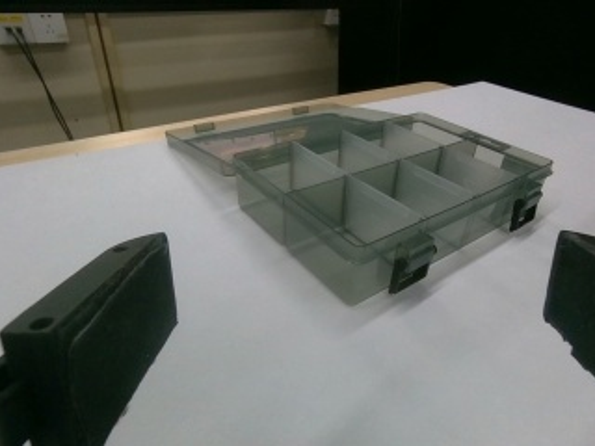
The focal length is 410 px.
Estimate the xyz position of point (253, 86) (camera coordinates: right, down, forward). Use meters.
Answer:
(-0.180, -0.569, 1.694)

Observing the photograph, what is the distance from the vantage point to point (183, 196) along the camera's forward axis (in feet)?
1.017

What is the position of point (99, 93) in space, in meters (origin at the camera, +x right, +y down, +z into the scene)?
(-0.651, -0.426, 1.363)

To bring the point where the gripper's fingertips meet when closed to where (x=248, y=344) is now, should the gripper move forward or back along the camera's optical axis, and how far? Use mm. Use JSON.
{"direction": "forward", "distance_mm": 80}

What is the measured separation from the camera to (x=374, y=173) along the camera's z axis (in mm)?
270

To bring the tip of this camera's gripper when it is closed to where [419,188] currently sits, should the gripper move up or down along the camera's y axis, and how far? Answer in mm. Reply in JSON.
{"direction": "up", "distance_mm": 31}

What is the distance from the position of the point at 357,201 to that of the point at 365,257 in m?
0.066

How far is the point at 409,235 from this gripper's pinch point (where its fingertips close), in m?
0.103

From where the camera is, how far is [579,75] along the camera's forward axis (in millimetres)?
929

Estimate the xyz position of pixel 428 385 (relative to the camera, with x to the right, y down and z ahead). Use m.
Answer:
(0.058, 0.072, 0.174)

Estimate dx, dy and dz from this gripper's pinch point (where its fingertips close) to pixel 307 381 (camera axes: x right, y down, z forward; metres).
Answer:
(-0.011, 0.062, 0.063)

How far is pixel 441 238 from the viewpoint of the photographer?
0.773 feet

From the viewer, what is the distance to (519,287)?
9.01 inches

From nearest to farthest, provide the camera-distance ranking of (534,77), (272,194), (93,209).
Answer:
(272,194) < (93,209) < (534,77)

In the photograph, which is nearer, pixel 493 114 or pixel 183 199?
pixel 183 199

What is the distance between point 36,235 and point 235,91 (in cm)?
149.3

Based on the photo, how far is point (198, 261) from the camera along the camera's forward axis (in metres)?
0.245

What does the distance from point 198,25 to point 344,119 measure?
1222 millimetres

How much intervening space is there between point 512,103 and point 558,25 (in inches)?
23.95

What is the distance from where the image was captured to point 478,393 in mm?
171

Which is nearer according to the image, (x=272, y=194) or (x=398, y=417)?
(x=398, y=417)

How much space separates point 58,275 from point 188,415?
0.403 feet

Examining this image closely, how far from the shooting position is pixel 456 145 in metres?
0.311

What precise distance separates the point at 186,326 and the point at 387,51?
1.438 m

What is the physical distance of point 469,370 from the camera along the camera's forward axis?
0.181m

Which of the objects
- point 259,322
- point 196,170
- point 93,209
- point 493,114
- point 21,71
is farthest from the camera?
point 21,71

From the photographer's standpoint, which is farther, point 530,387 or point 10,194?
point 10,194
